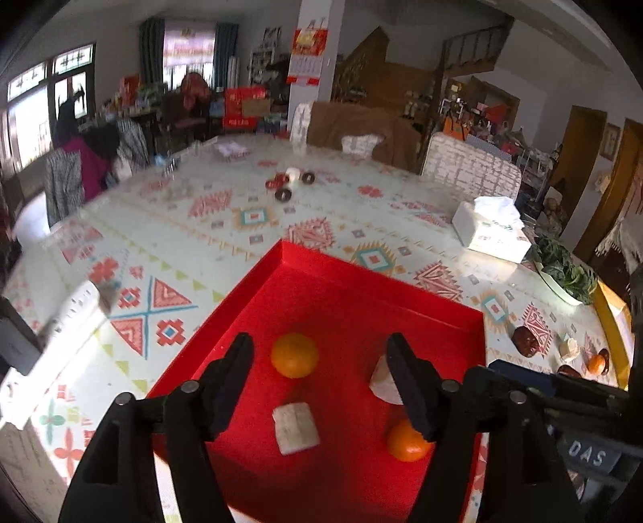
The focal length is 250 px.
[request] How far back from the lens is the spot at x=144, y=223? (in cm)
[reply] Estimated at 32 centimeters.
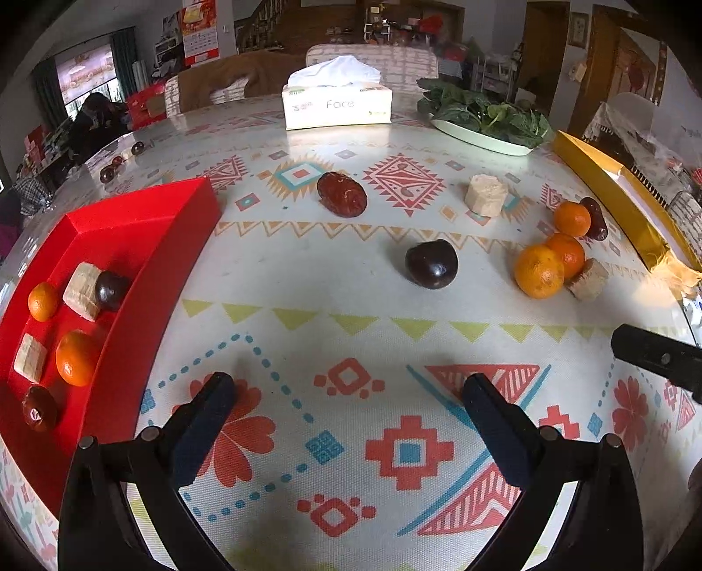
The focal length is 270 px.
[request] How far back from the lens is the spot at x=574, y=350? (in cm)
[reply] Estimated at 12 centimeters.
